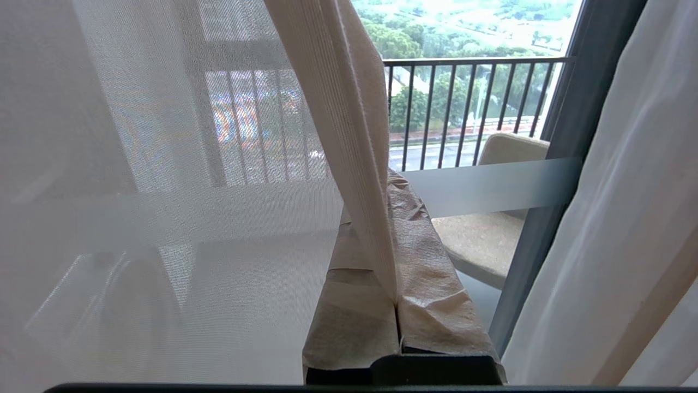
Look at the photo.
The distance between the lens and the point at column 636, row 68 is 436 mm.
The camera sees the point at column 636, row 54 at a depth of 436 mm.
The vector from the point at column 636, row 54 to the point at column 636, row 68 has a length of 17 mm.
